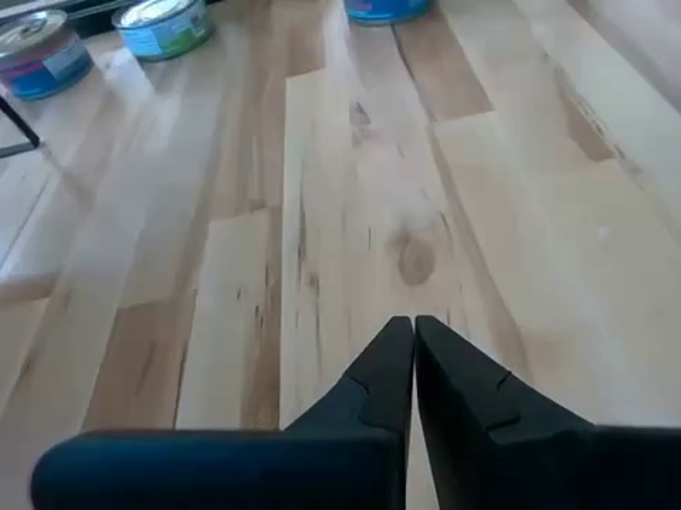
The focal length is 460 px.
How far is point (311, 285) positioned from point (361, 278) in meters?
0.024

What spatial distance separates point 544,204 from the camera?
215 mm

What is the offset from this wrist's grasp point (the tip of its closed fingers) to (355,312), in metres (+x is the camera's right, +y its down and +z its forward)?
(-0.011, 0.005, 0.095)

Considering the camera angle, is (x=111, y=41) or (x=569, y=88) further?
(x=111, y=41)

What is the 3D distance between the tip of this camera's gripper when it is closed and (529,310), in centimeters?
9.4

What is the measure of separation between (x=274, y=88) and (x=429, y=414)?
0.313 metres

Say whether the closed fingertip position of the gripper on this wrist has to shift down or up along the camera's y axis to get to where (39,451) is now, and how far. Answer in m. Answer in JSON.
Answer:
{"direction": "down", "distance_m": 0.062}

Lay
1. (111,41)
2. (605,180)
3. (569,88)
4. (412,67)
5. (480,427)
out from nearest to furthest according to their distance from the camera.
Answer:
(480,427), (605,180), (569,88), (412,67), (111,41)

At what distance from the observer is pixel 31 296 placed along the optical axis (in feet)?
0.863

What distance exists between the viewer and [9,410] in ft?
0.711

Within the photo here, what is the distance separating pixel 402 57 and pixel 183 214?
19.2 centimetres

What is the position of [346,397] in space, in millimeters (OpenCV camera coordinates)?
(1, 20, 66)

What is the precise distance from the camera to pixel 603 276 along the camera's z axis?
18.3 cm

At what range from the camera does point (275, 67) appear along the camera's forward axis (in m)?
0.372

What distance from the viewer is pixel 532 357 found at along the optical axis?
169 mm

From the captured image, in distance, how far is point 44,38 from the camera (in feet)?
1.383

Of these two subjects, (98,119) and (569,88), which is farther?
(98,119)

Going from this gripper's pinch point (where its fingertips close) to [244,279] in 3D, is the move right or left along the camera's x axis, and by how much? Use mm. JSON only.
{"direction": "left", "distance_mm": 65}

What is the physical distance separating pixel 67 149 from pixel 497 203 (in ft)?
1.062

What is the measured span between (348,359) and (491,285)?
0.226ft

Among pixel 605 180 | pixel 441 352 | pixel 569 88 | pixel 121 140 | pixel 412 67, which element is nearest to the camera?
pixel 441 352

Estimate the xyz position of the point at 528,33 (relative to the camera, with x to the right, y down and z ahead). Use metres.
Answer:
(0.134, -0.159, 0.318)

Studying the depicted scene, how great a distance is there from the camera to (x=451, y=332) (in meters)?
0.094

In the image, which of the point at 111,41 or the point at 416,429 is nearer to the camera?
the point at 416,429

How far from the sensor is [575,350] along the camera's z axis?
0.167 metres

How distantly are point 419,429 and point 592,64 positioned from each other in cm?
25.2

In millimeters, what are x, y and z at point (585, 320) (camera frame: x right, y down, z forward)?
(96, 26, 173)
